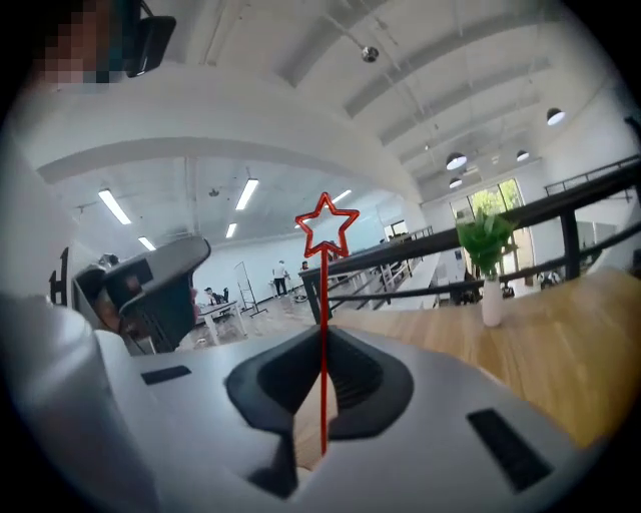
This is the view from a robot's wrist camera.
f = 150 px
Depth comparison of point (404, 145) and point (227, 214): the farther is point (227, 214).
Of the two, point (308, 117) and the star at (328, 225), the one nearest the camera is point (308, 117).
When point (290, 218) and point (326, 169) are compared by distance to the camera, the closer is point (326, 169).
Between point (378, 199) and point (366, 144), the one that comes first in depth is point (366, 144).
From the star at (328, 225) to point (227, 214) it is 12.2 feet.
